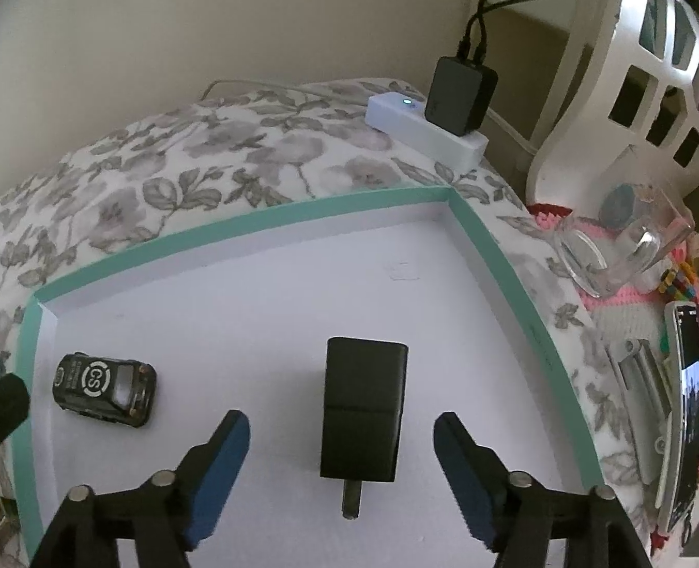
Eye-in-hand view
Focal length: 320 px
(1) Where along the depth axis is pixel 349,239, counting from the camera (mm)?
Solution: Roughly 196 mm from the viewpoint.
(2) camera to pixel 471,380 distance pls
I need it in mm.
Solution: 150 mm or so.
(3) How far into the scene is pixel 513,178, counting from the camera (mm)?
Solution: About 340 mm from the camera.
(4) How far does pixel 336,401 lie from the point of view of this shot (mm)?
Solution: 103 mm.
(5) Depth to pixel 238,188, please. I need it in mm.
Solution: The depth is 224 mm.
